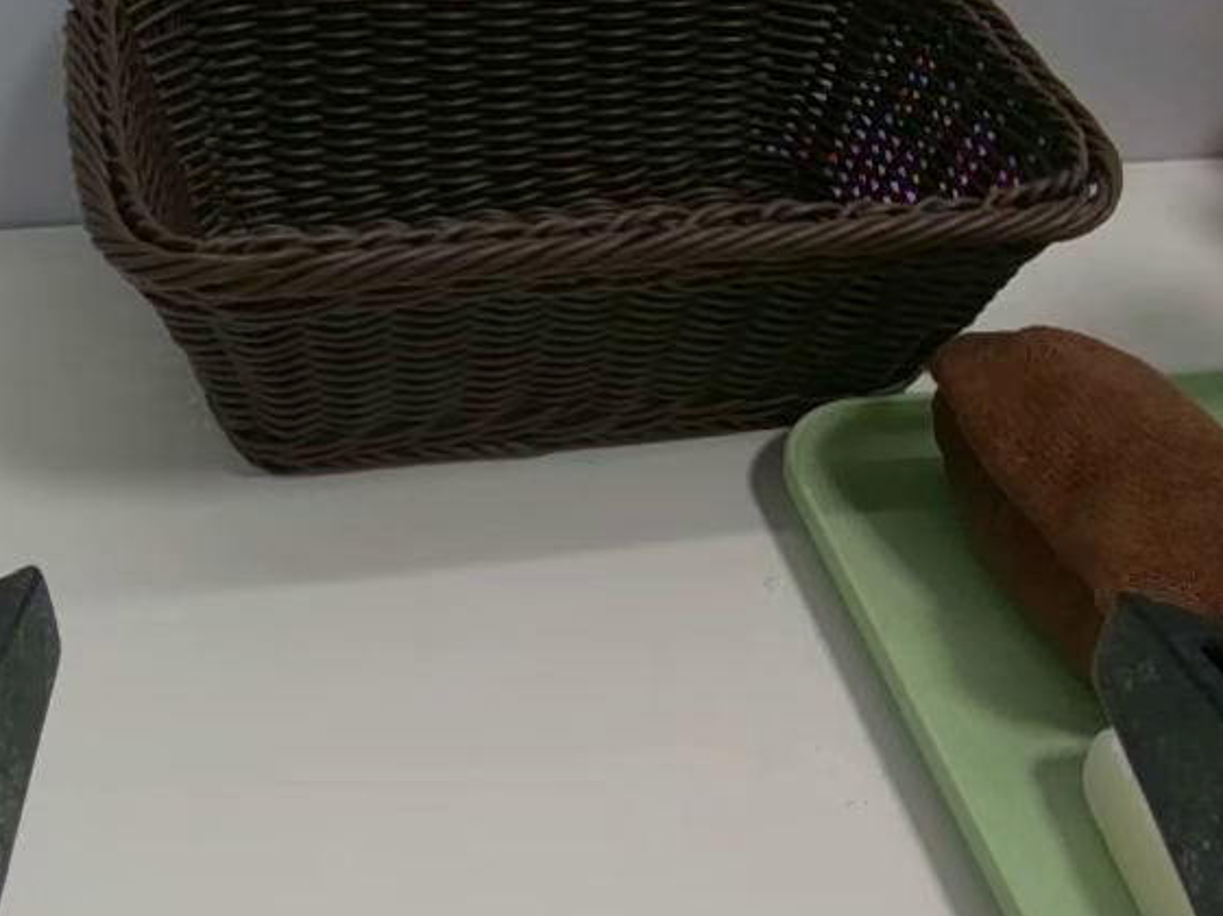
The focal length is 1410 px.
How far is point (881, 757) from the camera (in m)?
0.378
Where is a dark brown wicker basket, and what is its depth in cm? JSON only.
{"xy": [567, 182], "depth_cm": 54.8}
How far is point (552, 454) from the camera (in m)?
0.460
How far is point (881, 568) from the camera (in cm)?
42.3
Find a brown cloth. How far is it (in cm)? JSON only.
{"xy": [1121, 502], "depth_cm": 36.1}
